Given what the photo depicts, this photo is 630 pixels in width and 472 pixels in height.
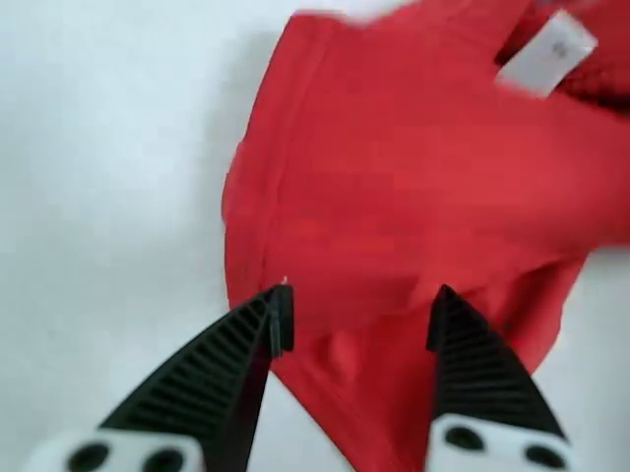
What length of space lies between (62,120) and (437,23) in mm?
156

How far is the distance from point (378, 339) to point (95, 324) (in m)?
0.13

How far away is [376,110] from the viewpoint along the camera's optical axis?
6.96 inches

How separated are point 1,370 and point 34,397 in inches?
0.82

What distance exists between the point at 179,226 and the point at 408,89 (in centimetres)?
10.9

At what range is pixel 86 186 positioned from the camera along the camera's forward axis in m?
0.19

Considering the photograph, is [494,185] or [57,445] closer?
[57,445]

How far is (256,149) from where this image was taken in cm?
18.1

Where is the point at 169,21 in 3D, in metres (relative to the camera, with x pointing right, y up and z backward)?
(-0.055, 0.083, -0.171)

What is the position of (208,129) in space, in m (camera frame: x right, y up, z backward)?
(-0.043, 0.043, -0.179)

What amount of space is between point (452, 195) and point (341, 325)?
0.235 ft

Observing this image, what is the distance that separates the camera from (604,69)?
0.17 meters

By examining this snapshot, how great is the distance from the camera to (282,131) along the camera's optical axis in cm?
17.9

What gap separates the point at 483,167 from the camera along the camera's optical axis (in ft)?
0.57

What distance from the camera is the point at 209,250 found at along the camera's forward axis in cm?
19.1

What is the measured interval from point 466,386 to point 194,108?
14.3 centimetres

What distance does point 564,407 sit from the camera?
20.0cm

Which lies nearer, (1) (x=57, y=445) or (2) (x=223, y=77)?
(1) (x=57, y=445)

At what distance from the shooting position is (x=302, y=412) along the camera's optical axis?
0.688 ft

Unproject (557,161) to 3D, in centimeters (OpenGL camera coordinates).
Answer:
(9.3, 2.9, -17.1)
